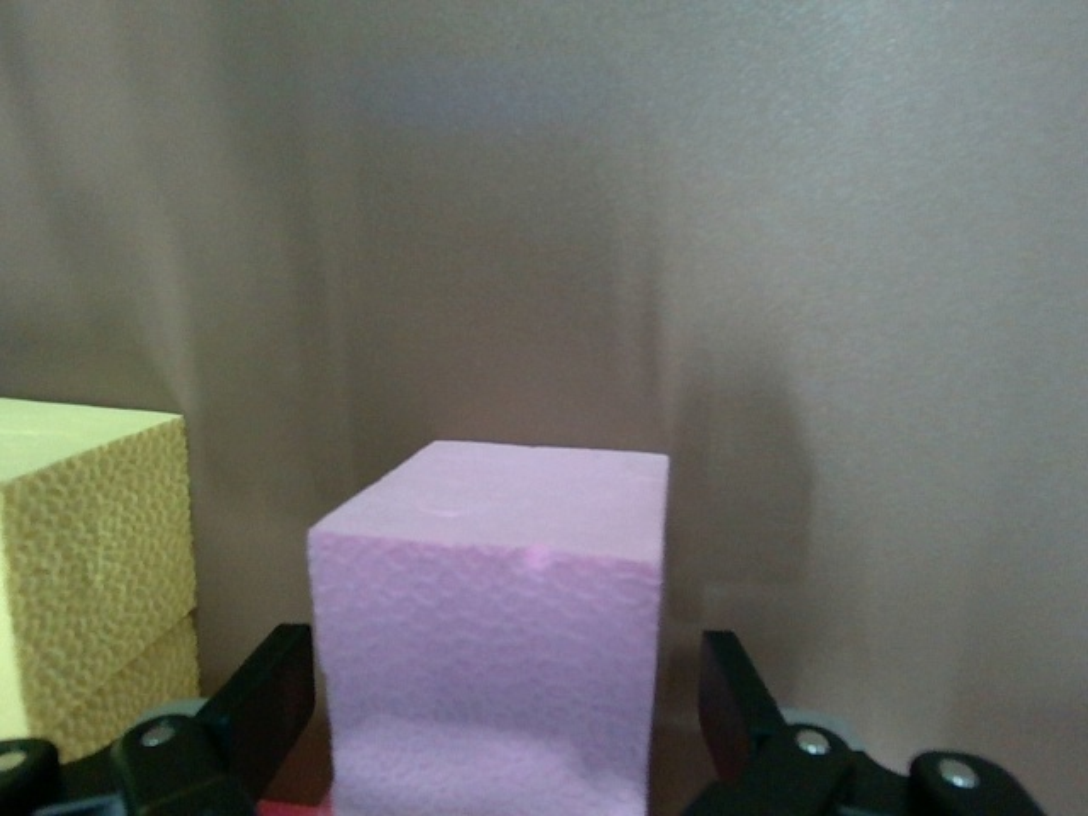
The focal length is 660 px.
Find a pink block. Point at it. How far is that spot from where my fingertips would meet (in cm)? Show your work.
Where the fingertips would meet: pixel (508, 664), depth ≈ 16.4 cm
Pink block: pixel (488, 578), depth ≈ 10.6 cm
Ahead = object depth - fingertip depth = 10.6 - 16.4 = -5.8 cm
Right of the fingertips ≈ 0.1 cm
Down from the fingertips ≈ -3.6 cm
Straight-line distance = √(ahead² + right² + down²) = √((-5.8)² + 0.1² + (-3.6)²) = 6.8 cm
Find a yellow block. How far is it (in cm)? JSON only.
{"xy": [96, 531], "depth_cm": 15.2}
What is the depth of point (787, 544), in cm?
16.0
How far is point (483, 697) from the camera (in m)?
0.111
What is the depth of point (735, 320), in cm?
15.1
